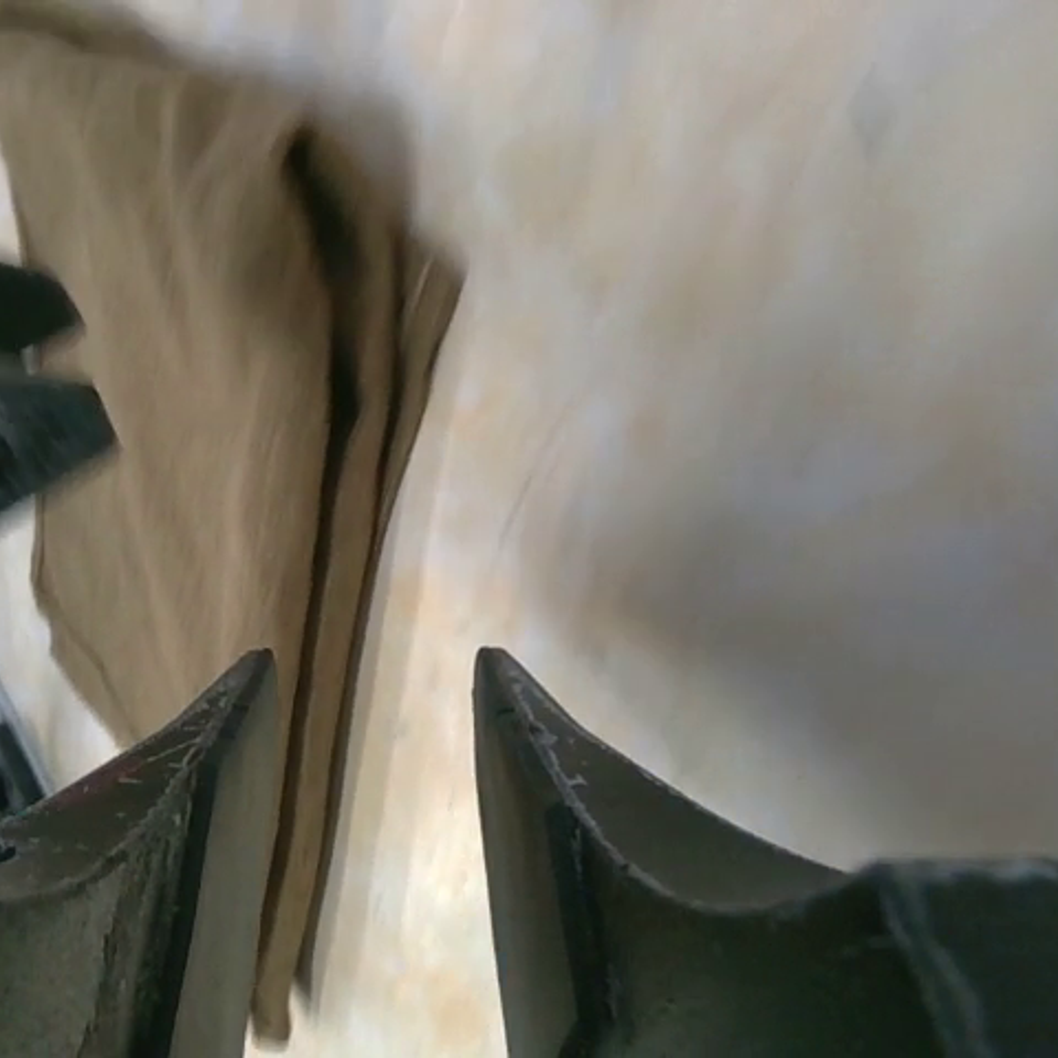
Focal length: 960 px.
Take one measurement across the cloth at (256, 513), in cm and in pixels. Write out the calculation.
Real span ≈ 20.2 cm
Edges: (195, 64), (311, 911)
Apparent span = √((311 − 195)² + (911 − 64)²) = 855 px
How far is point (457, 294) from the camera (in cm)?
16.7
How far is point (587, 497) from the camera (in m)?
0.149
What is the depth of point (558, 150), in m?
0.143
